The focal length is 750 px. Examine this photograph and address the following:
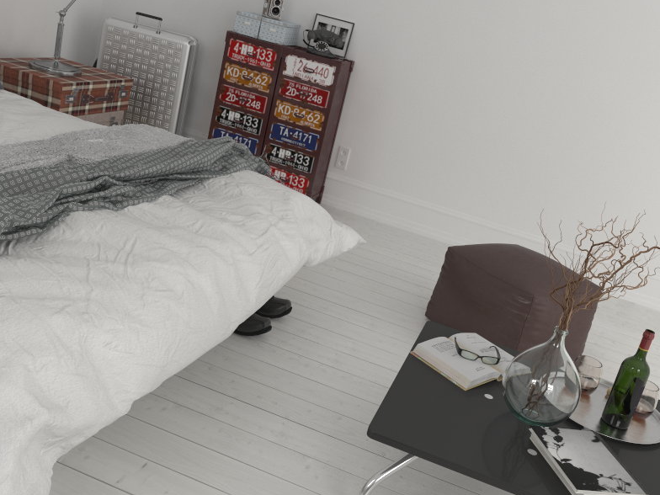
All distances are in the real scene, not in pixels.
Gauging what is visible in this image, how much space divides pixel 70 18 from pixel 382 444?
366cm

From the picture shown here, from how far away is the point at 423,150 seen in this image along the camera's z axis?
460 centimetres

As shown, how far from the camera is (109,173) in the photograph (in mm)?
2365

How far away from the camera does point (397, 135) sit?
4.62 metres

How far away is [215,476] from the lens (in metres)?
2.07

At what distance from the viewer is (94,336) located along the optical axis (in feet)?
5.49

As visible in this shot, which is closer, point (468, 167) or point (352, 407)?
point (352, 407)

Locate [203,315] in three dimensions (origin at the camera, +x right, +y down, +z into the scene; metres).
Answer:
(-0.35, 0.18, 2.06)

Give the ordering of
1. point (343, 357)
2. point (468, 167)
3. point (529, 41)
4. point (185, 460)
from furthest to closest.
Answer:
point (468, 167) → point (529, 41) → point (343, 357) → point (185, 460)

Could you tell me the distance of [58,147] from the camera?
8.47 feet

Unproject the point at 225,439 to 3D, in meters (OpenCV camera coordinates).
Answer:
(-0.31, 0.57, 2.24)

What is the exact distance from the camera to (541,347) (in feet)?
6.69

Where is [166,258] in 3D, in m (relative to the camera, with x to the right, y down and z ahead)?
(-0.45, 0.03, 2.08)

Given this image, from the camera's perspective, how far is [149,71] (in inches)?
186

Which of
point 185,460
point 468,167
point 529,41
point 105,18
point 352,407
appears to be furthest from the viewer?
point 105,18

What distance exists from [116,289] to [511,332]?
1762 mm

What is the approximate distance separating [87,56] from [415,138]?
231 cm

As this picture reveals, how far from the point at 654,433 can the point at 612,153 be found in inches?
95.5

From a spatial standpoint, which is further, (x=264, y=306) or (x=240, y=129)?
(x=240, y=129)

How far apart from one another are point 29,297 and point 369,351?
1585mm

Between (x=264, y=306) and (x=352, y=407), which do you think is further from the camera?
(x=264, y=306)

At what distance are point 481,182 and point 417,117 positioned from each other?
0.56 meters

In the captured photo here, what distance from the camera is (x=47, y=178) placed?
2218 mm
